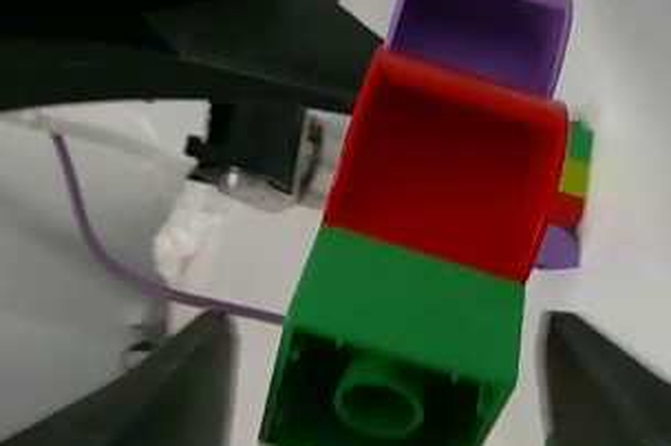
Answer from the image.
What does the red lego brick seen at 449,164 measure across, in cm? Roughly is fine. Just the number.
3

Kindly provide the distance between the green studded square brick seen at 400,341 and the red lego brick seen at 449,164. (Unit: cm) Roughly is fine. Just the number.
3

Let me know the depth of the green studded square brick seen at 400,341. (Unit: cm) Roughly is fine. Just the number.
12

